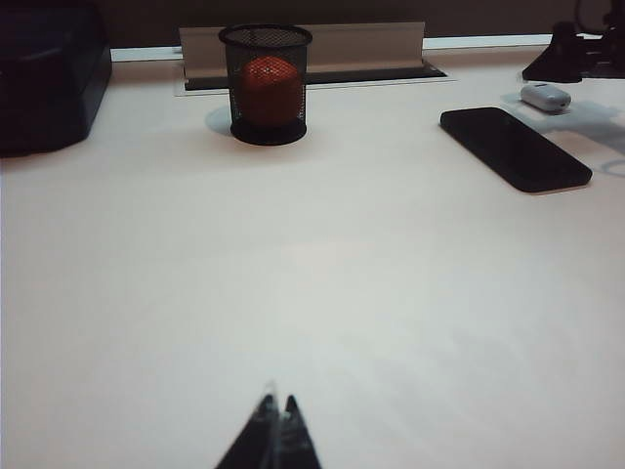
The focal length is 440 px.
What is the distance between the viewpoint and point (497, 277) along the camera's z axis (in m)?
0.31

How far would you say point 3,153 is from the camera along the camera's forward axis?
1.399 feet

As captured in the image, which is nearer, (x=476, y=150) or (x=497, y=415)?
(x=497, y=415)

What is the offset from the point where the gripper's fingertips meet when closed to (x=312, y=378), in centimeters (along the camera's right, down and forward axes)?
(0.4, 3.9, 14.5)

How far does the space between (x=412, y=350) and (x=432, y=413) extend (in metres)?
0.04

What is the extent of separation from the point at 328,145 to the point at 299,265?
19.4 cm

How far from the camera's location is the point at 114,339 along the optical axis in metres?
0.26

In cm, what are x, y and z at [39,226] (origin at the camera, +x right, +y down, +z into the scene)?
(-21.5, -0.7, 34.1)

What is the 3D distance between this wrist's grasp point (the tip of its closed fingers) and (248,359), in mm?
160

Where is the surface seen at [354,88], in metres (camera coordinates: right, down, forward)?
(0.046, -0.200, 0.604)

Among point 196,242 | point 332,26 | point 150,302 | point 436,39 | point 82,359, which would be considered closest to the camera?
point 82,359

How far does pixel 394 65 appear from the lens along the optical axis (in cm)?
68.9

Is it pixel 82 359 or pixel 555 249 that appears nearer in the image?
pixel 82 359

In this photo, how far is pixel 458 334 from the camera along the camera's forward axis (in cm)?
26.7

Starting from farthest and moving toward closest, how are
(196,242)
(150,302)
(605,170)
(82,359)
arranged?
1. (605,170)
2. (196,242)
3. (150,302)
4. (82,359)

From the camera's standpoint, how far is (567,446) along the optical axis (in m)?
0.21

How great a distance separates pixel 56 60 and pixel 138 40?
25.2cm

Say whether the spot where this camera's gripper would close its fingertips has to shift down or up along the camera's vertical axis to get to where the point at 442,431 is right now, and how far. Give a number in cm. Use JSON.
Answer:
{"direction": "down", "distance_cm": 5.8}

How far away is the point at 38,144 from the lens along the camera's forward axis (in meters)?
0.43

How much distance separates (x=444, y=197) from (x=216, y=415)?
0.864 ft

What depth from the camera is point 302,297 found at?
28.8cm

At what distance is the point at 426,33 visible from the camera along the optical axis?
73.2cm

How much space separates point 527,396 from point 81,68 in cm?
48.4

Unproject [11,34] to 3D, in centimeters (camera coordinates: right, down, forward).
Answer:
(-30.7, -19.9, 43.7)

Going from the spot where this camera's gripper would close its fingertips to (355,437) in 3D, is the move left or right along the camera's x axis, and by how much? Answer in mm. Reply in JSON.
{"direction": "right", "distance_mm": 26}

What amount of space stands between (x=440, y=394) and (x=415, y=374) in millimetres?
16

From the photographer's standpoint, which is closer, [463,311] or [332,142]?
[463,311]
